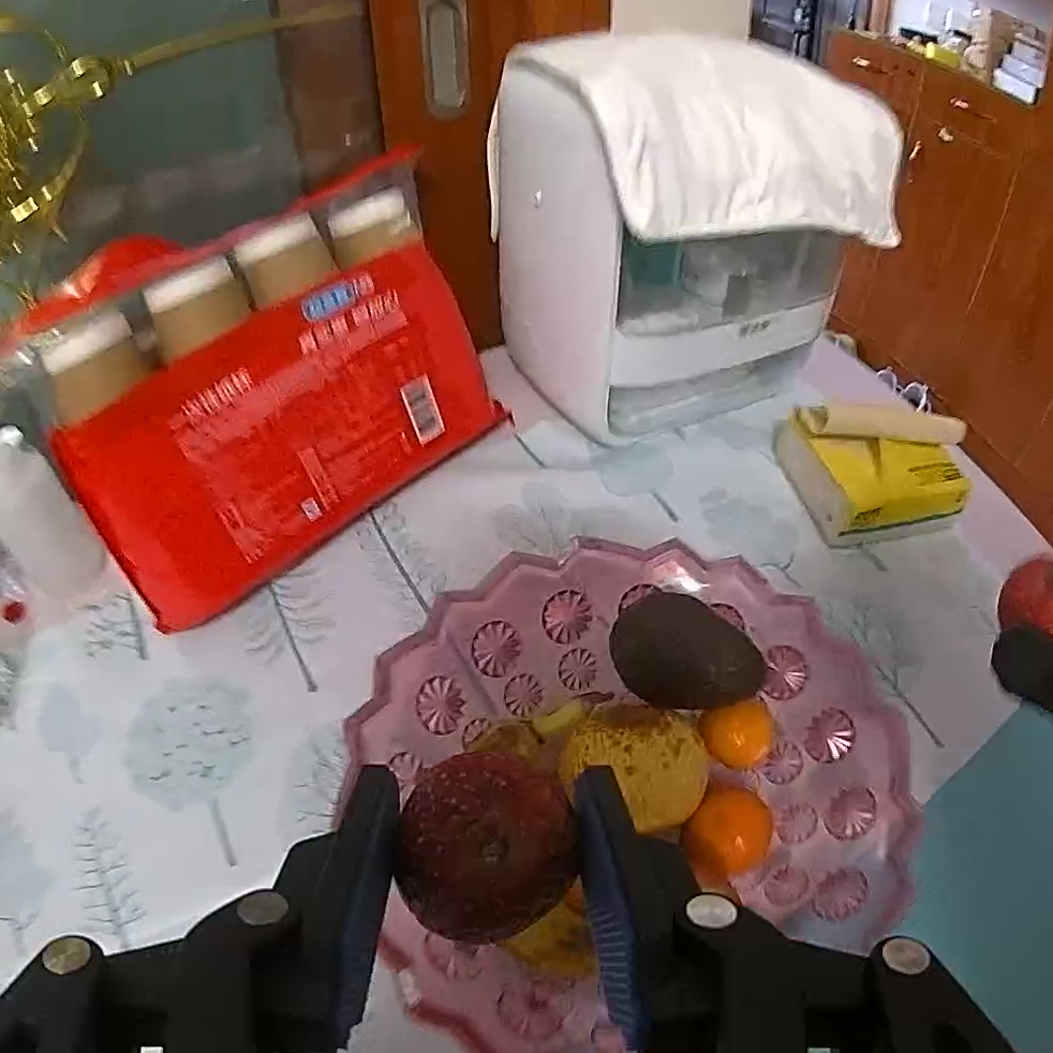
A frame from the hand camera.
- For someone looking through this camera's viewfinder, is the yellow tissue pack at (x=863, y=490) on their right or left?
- Right
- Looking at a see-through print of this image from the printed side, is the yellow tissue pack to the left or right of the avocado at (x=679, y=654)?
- Right
